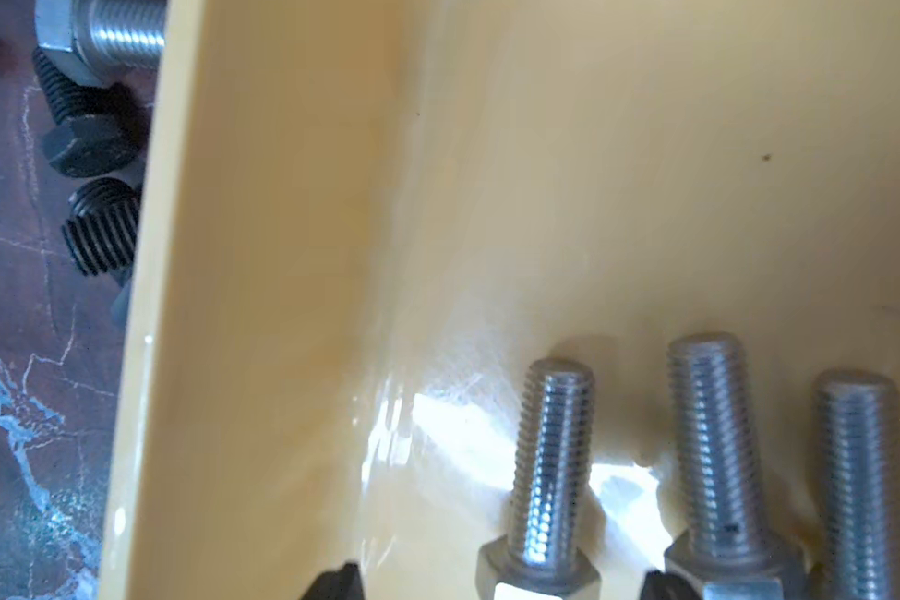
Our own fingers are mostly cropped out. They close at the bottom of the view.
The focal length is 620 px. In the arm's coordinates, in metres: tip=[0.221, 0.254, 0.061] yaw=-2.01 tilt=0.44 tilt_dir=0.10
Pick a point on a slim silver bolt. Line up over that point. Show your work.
Slim silver bolt: at (537, 579)
Where the gripper would land: (538, 486)
Gap right in the picture ~ 0.001 m
Gap up in the picture ~ -0.016 m
Picture right, in the arm's axes = (cos(yaw), sin(yaw)) = (cos(-2.01), sin(-2.01)) = (-0.425, -0.905)
Picture up, in the arm's axes = (-sin(yaw), cos(yaw)) = (0.905, -0.425)
Move = gap right * picture right + gap up * picture up = 0.001 * (-0.425, -0.905) + (-0.016) * (0.905, -0.425) = (-0.015, 0.006) m
Target = tip + move = (0.221, 0.254) + (-0.015, 0.006) = (0.206, 0.260) m
Length of the move = sqrt((-0.015)**2 + 0.006**2) = 0.016 m
Already lined up (within 0.02 m)? 0.016 < 0.02, so yes
